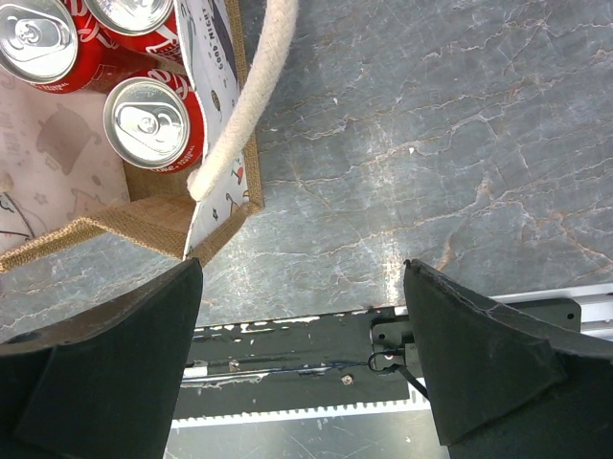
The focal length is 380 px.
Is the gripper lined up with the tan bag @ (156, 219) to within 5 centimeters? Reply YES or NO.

NO

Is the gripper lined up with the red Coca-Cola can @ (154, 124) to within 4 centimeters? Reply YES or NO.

NO

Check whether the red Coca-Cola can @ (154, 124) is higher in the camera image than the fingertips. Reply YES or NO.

YES

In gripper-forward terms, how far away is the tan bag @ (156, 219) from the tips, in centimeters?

7.6 centimeters

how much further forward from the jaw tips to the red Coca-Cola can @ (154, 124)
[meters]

0.110 meters

